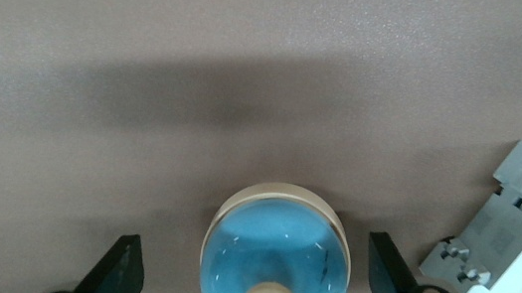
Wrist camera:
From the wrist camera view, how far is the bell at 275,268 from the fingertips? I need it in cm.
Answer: 3.0 centimetres
